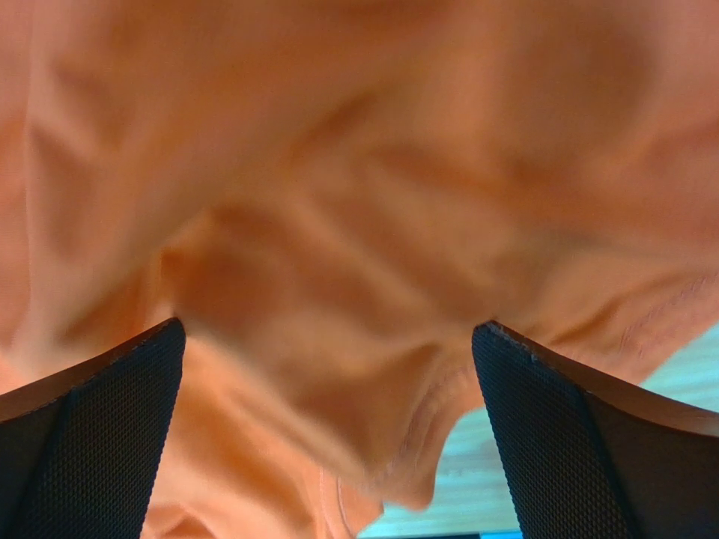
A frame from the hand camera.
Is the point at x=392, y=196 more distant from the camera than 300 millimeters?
no
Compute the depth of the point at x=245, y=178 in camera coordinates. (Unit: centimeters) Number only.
12.8
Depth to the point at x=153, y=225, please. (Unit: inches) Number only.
5.1
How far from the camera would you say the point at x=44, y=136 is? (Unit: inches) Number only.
4.7
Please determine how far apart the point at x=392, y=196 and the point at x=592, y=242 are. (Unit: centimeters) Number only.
5.6
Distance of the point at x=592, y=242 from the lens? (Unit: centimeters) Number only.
13.4
